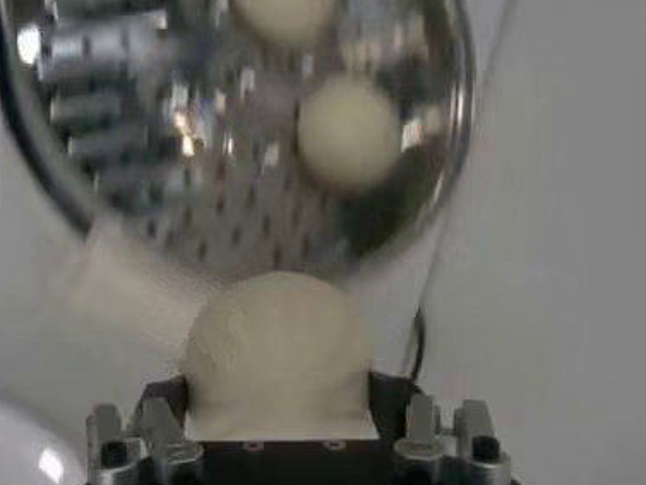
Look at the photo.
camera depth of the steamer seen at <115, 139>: 13.1in
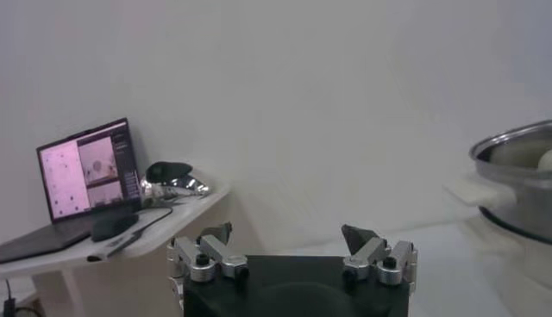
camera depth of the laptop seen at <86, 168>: 34.1in
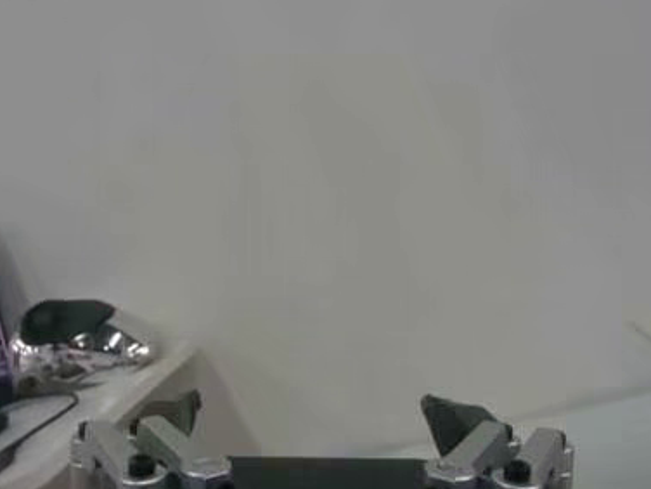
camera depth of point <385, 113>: 27.0in
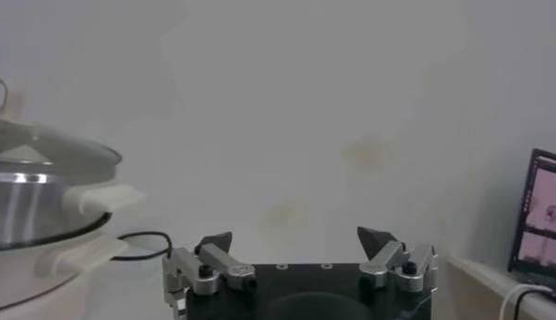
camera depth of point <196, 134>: 26.6in
